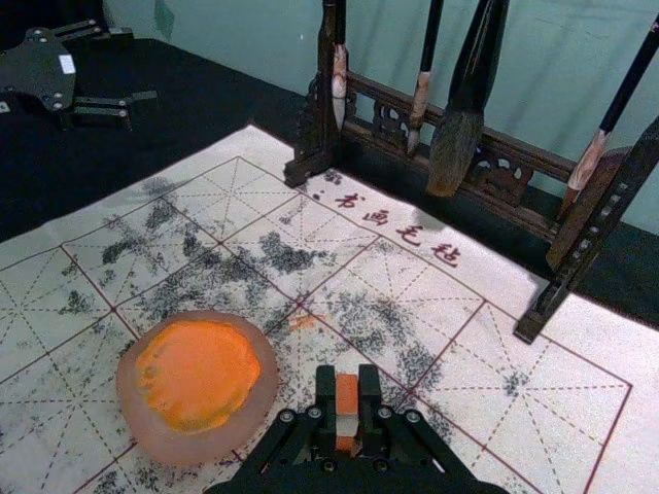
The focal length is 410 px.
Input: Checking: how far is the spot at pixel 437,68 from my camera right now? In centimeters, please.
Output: Approx. 40.3 centimeters.
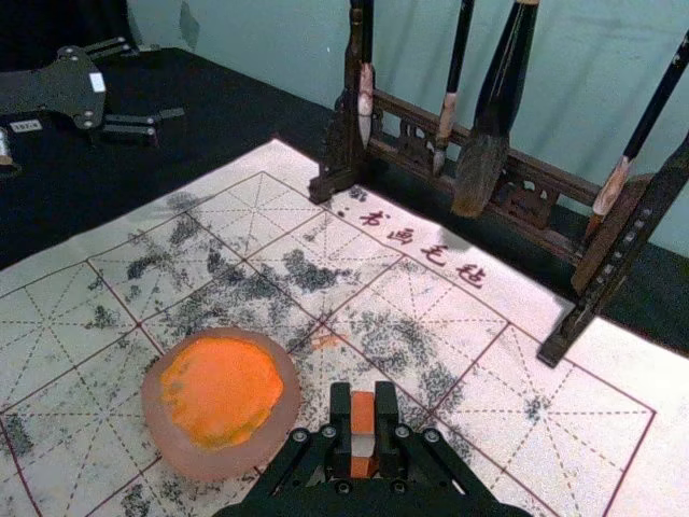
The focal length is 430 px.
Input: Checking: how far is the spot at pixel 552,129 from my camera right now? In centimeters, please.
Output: Approx. 38.5 centimeters.
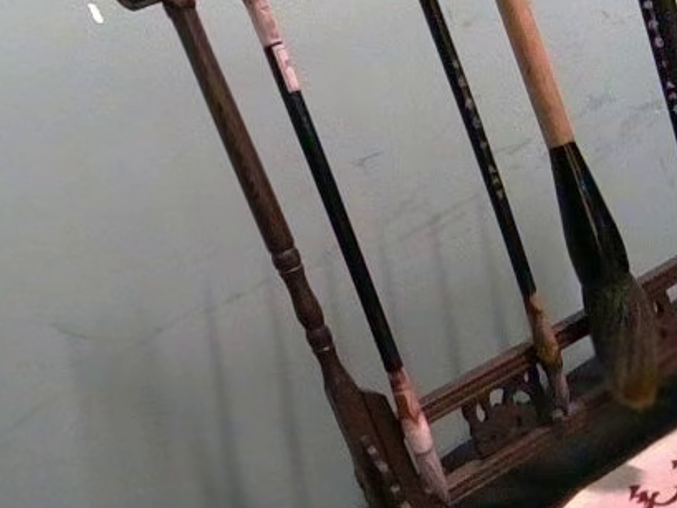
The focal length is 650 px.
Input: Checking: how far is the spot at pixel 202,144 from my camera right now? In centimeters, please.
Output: Approx. 36.9 centimeters.
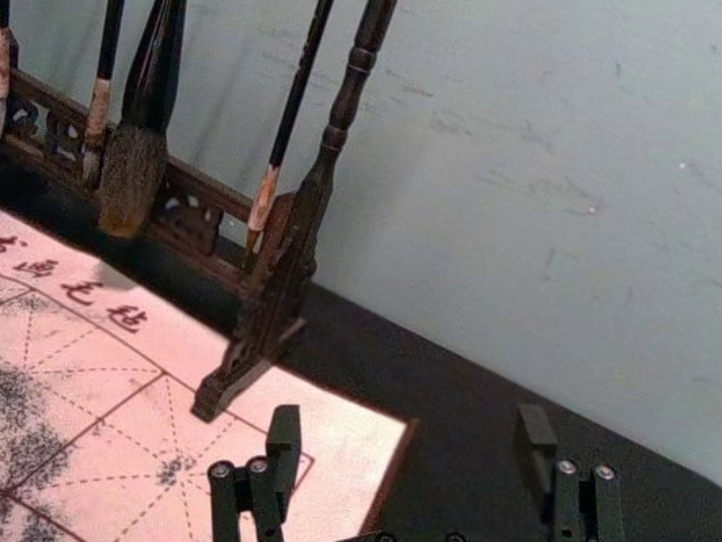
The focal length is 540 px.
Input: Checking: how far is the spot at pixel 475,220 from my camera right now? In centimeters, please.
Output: Approx. 39.6 centimeters.
